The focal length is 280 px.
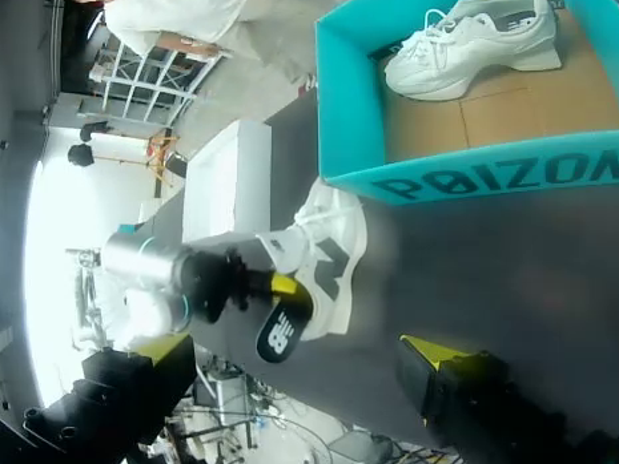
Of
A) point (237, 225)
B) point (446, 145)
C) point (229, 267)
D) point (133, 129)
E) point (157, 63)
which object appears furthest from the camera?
point (133, 129)

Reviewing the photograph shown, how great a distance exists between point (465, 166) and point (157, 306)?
0.49 meters

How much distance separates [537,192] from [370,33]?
352mm

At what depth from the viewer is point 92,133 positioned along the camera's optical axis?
11.429ft

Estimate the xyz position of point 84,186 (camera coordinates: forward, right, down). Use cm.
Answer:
(341.5, -360.2, -75.2)

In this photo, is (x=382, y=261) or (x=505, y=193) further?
(x=382, y=261)

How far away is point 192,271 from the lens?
0.42 metres

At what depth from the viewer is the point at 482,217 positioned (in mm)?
321

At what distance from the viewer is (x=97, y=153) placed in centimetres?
359.1

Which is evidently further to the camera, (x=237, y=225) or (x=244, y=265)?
(x=237, y=225)

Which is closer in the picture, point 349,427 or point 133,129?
point 349,427

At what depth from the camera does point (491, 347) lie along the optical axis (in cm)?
29.0

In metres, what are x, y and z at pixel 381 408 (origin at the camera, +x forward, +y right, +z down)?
(0.401, 0.126, 0.301)

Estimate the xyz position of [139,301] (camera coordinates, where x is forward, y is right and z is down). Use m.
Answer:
(0.433, -0.309, 0.125)

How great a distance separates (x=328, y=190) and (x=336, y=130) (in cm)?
12.8

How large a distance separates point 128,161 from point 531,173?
5.12 m

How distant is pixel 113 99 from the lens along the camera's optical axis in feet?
12.12

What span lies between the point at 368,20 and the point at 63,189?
16.036 ft

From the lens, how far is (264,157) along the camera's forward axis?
2.211ft

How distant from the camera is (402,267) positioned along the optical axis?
16.05 inches

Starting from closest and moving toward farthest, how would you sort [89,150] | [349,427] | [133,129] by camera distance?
[349,427], [89,150], [133,129]

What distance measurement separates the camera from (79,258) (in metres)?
1.32

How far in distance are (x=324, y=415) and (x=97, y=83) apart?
5617 mm
